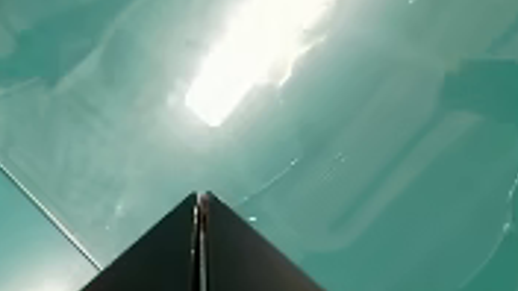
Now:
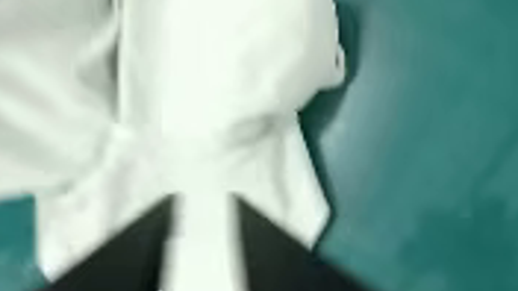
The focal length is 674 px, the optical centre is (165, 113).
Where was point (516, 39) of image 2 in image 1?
out of view
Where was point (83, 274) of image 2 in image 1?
on the gripper
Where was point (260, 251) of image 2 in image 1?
on the gripper
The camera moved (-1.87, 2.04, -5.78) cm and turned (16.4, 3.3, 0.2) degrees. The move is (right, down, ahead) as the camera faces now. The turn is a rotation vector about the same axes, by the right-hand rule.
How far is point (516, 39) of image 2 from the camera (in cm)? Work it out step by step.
Match in image 1: out of view, so can't triangulate
Depth ≈ 46.0 cm
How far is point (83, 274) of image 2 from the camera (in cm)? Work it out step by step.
Match in image 1: it moves with the camera, so can't triangulate
Depth ≈ 12.0 cm
